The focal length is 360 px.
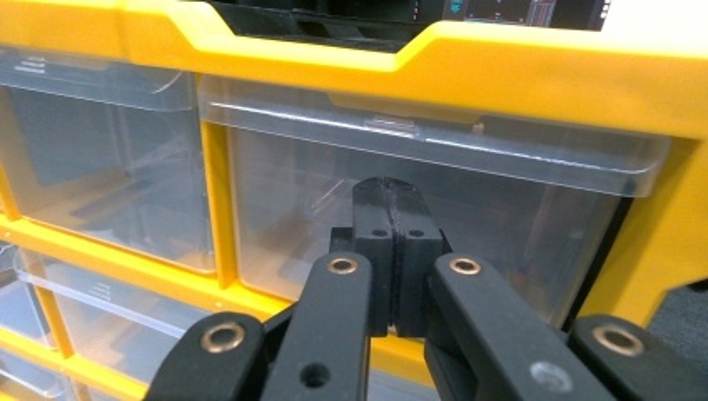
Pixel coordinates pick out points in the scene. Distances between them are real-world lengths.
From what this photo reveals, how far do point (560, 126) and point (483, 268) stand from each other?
0.036m

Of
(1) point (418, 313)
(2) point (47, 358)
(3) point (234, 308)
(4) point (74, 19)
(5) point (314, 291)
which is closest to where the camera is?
(5) point (314, 291)

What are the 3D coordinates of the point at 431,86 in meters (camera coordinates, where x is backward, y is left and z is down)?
(-0.080, -0.017, -0.025)

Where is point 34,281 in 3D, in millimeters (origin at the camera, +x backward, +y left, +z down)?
(-177, 157, 40)

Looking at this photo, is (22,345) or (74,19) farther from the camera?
(22,345)

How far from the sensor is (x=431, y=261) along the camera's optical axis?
8.2 cm

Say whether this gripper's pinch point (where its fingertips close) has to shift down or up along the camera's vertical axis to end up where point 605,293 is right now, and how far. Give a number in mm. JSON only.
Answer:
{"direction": "down", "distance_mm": 19}

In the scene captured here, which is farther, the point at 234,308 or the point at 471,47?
the point at 234,308

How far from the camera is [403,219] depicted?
0.088m

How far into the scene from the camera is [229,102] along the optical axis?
0.105m

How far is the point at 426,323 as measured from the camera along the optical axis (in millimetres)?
84

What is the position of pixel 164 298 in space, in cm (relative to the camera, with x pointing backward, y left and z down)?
(-15.9, 8.3, 4.3)

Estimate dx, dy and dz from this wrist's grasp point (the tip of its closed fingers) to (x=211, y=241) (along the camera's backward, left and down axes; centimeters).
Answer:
(-2.8, 6.4, 0.9)

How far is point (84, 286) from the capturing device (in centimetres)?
17.4

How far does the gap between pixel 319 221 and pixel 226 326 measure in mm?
50

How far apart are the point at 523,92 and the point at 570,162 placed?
0.84 inches

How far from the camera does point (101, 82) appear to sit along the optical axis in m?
0.113

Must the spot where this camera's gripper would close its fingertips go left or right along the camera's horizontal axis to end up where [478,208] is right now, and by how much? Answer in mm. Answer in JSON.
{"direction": "right", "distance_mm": 29}

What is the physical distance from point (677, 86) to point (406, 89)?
50mm

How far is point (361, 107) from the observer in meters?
0.093

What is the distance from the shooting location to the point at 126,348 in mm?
195

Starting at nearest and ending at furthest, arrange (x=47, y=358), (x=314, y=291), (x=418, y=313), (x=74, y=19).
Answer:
1. (x=314, y=291)
2. (x=418, y=313)
3. (x=74, y=19)
4. (x=47, y=358)

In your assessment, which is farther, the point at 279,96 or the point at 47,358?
the point at 47,358

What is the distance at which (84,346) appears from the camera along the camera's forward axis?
0.690 feet

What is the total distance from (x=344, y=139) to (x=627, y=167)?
0.215 ft

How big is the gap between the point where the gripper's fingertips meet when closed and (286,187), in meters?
0.035

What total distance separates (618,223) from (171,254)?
15.7cm
